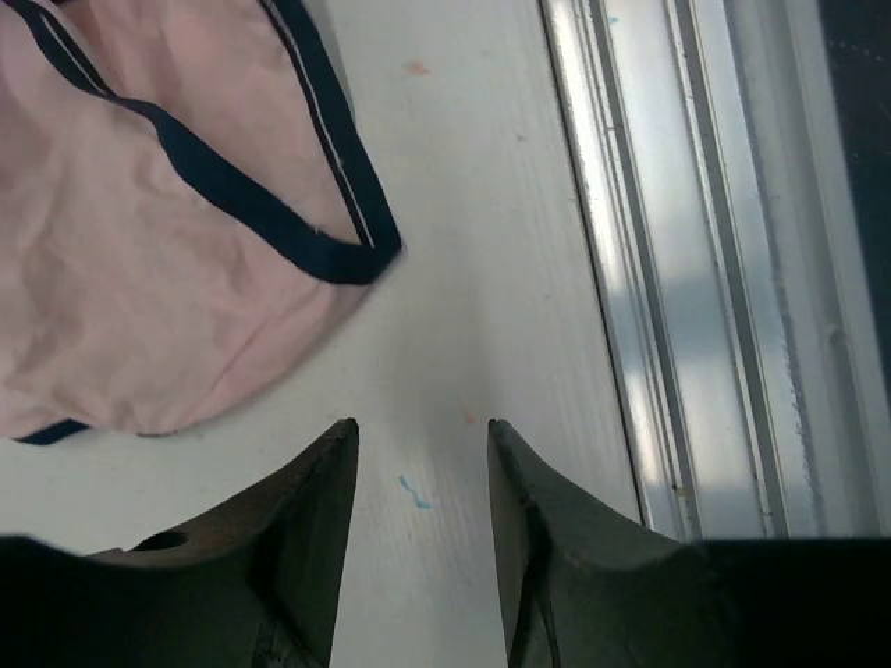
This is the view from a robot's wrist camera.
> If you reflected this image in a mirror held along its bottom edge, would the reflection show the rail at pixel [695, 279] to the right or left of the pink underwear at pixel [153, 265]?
right
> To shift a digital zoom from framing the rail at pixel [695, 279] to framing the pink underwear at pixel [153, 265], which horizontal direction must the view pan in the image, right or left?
left
